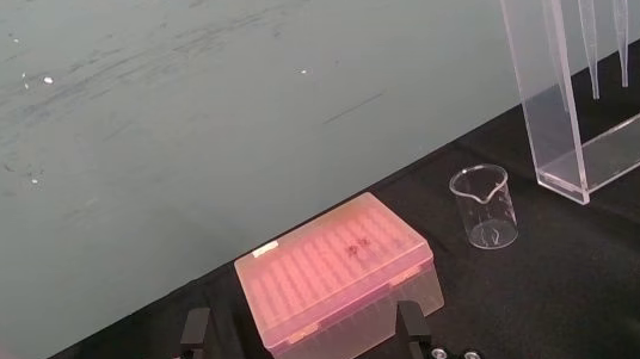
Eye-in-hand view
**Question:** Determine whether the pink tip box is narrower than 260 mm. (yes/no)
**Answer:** yes

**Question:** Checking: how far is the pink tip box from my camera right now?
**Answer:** 300 mm

